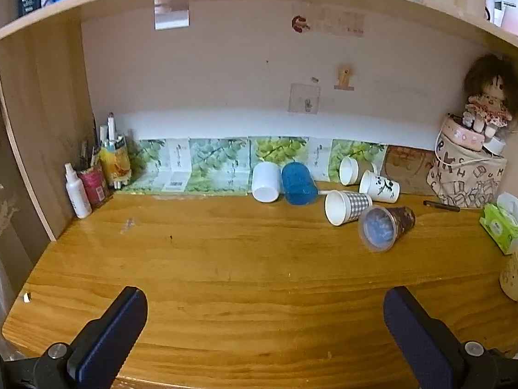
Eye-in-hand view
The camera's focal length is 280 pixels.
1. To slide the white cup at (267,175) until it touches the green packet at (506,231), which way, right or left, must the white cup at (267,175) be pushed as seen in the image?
Right.
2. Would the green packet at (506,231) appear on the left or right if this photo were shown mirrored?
Left.
